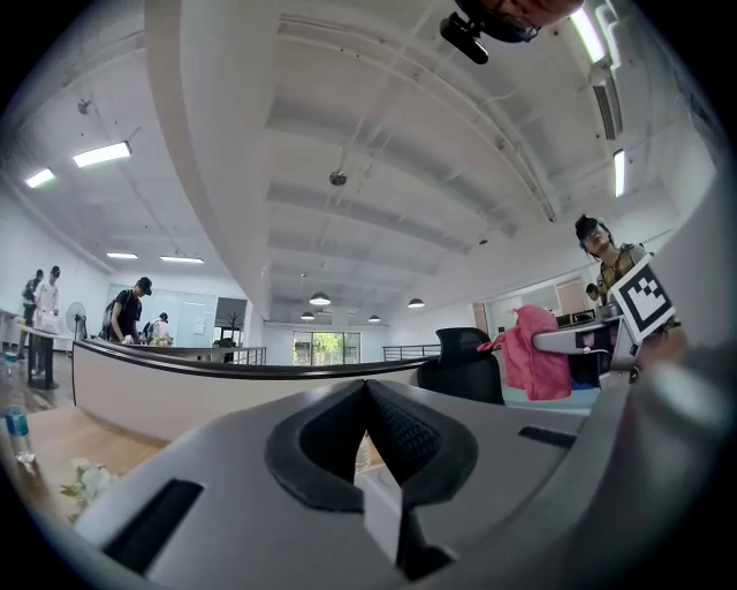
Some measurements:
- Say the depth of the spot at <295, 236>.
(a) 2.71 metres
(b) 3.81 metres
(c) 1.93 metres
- b
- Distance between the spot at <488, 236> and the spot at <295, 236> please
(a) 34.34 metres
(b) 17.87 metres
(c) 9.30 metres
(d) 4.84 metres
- d
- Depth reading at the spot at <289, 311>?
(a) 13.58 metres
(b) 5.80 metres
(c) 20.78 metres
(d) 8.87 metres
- b
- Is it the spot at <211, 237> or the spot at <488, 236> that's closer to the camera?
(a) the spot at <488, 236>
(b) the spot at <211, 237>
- b
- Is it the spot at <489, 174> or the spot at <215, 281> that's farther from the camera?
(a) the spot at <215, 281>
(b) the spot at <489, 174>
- a
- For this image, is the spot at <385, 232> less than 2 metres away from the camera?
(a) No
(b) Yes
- a
